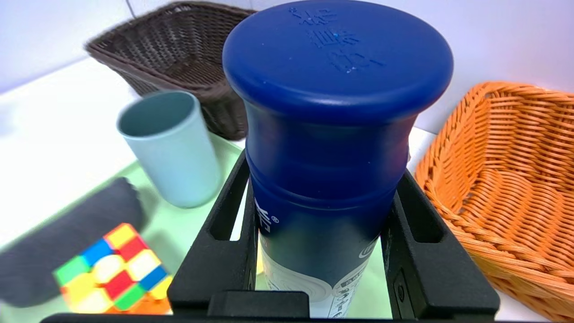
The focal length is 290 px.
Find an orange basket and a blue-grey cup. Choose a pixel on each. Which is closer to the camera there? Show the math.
Orange basket: at (495, 173), depth ~ 30.2 cm
Blue-grey cup: at (170, 158), depth ~ 25.4 cm
Compare the depths: 25.4 < 30.2
Answer: blue-grey cup
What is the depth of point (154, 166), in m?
0.259
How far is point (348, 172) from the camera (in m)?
0.067
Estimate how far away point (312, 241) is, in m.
0.086
